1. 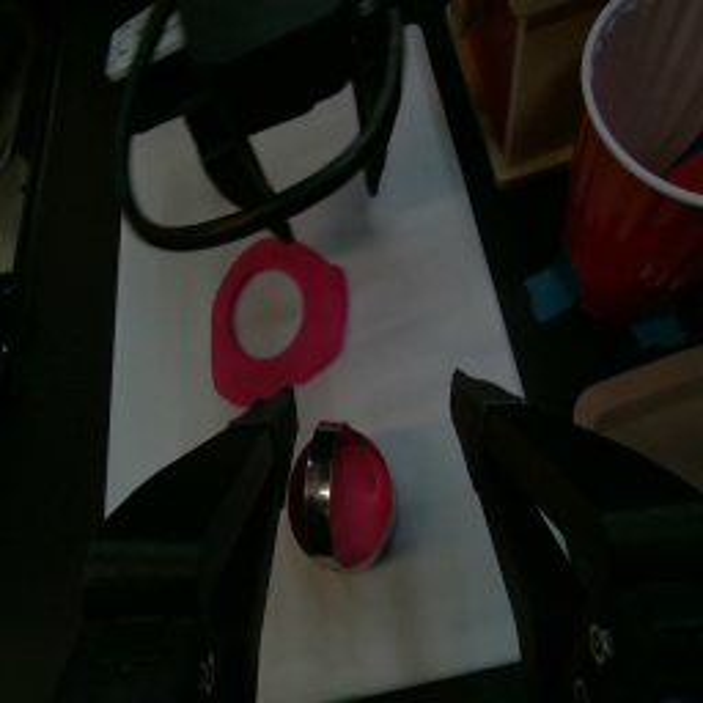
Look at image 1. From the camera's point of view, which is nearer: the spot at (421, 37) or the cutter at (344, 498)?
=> The cutter at (344, 498).
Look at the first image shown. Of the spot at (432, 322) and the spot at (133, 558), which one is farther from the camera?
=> The spot at (432, 322).
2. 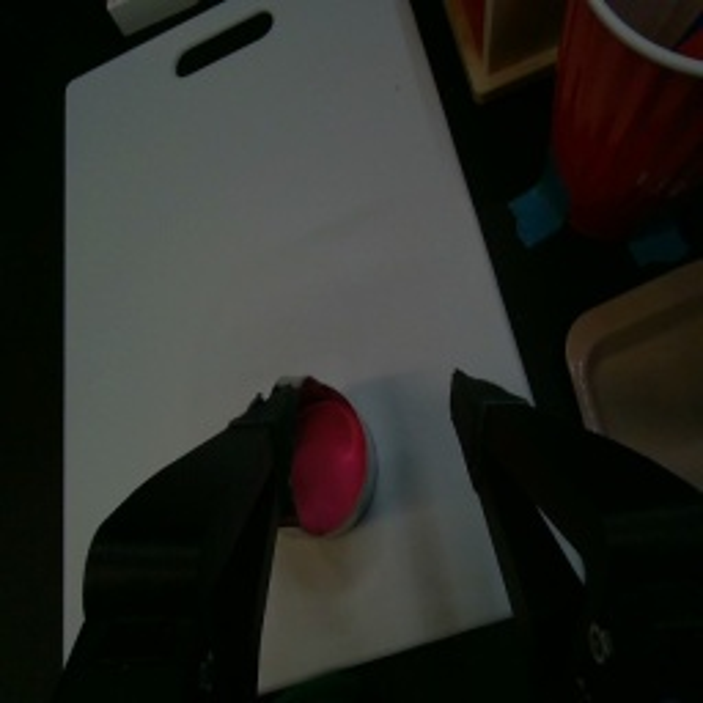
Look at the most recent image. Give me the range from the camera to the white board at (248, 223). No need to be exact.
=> About 0.27 m.
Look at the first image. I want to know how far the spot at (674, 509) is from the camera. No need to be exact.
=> About 0.07 m.
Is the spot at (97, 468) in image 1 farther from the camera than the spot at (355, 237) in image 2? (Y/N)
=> Y.
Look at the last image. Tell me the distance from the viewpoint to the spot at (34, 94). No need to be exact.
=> About 0.36 m.
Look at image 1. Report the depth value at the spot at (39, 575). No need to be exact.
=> About 0.28 m.
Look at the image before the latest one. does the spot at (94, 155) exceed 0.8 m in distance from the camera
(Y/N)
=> N.
